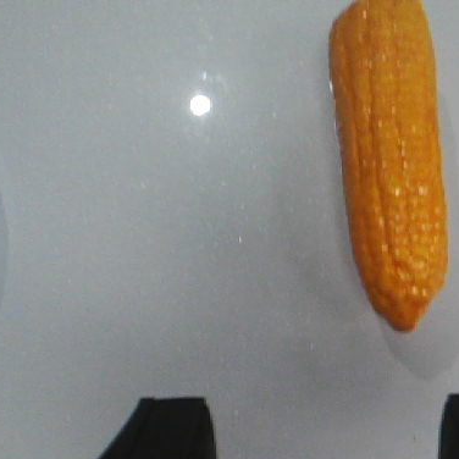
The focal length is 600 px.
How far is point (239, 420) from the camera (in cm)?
25.4
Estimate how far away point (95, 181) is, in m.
0.28
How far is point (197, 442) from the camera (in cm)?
10.0
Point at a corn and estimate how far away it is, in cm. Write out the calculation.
Pixel: (382, 60)
Opposite edges: (343, 168), (441, 160)
Apparent size = √((441 - 343)² + (168 - 160)²) = 98 px
Physical size ≈ 3.9 cm
Depth = focal length × physical size / apparent size = 600 × 3.9 / 98 = 23.9 cm
